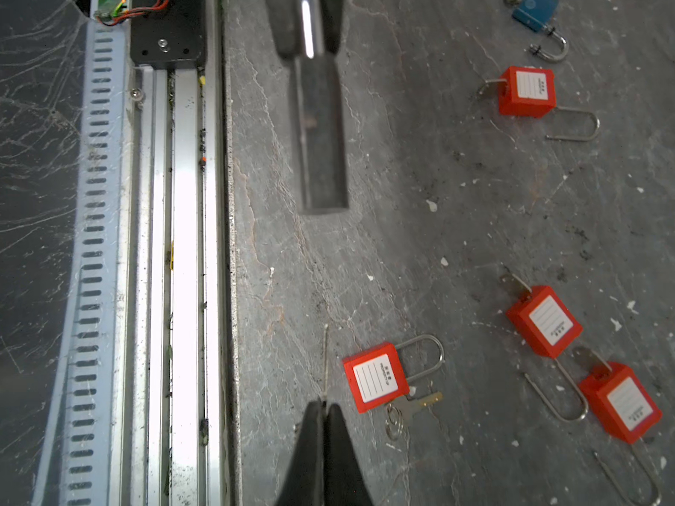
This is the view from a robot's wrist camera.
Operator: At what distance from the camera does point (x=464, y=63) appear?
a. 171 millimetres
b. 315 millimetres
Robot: b
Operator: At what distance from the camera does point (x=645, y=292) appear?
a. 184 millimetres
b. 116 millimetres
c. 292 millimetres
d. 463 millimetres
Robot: c
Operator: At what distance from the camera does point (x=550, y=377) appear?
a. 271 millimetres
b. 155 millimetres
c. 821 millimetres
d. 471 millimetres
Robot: a
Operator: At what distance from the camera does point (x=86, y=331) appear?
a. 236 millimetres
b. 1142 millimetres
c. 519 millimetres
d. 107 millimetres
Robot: a
